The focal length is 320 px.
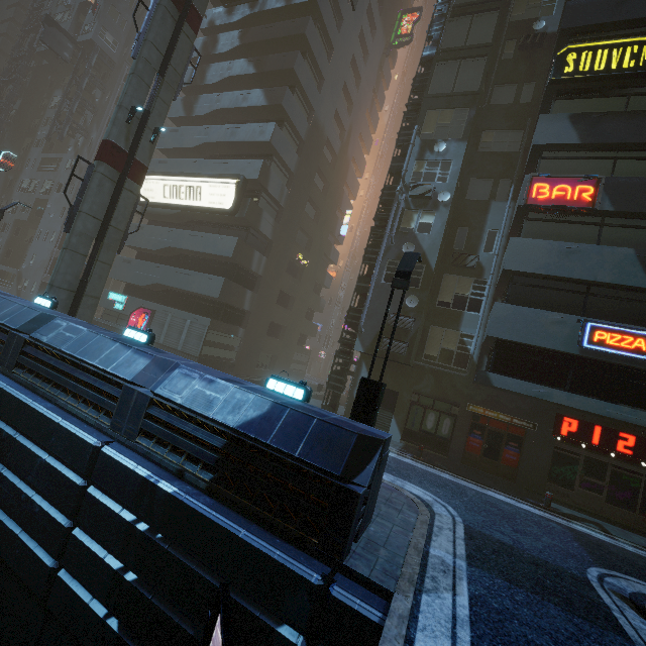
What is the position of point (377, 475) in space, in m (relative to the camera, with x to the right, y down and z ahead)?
(1.11, 3.13, 6.62)

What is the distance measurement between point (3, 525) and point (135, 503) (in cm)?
463

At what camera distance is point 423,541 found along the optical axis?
704 centimetres

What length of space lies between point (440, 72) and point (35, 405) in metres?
24.6

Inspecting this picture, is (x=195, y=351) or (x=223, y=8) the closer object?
(x=195, y=351)

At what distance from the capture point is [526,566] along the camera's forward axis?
7312 mm

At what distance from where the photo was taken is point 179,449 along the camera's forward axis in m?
7.50

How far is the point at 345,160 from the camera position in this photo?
34.7 meters

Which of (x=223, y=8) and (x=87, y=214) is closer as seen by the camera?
(x=87, y=214)

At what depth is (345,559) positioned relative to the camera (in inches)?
221

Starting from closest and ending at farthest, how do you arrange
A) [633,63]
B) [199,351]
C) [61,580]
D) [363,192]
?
1. [61,580]
2. [633,63]
3. [199,351]
4. [363,192]

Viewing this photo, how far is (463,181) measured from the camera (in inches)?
728

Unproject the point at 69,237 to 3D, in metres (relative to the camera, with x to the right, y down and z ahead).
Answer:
(-11.54, -3.88, 14.68)

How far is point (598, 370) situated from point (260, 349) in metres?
22.5

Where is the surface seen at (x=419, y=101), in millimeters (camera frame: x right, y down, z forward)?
(6137, -14105, 20562)

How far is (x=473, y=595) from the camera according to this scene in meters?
5.68

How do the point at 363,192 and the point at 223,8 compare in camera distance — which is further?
the point at 363,192

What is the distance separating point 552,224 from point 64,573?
19.8 meters

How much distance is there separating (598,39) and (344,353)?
62.5 ft

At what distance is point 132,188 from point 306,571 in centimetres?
1819

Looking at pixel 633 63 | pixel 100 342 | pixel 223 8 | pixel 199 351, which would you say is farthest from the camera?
pixel 223 8

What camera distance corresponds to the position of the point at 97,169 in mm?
14961

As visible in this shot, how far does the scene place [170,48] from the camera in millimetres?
16469
